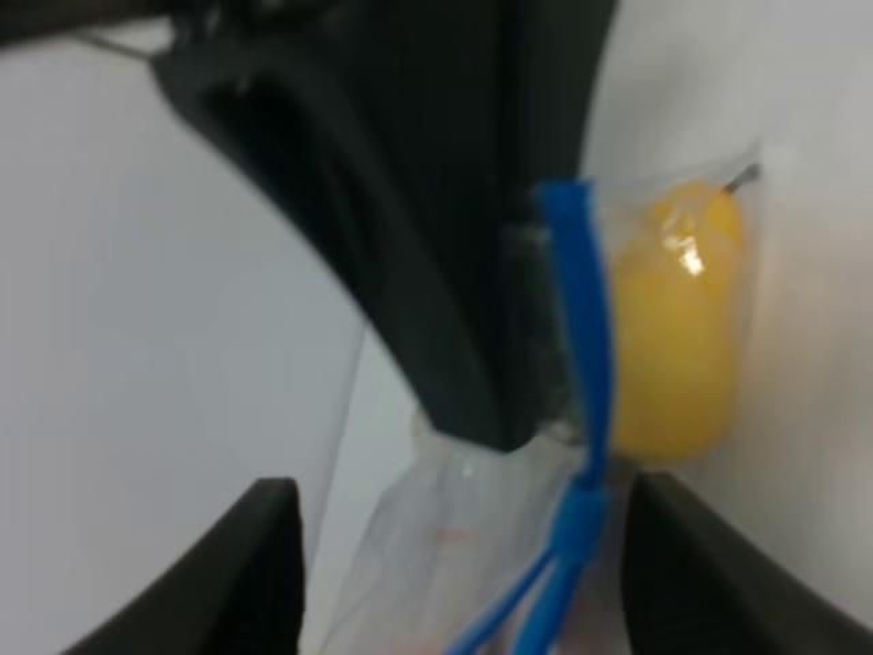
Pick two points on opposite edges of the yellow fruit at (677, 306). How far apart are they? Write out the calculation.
Actual size ≈ 7.4 cm
Opposite edges: (677, 188), (677, 459)
Size in the image = 459 − 188 = 271 px
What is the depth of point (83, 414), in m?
0.44
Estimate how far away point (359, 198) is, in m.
0.12
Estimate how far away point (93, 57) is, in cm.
42.5
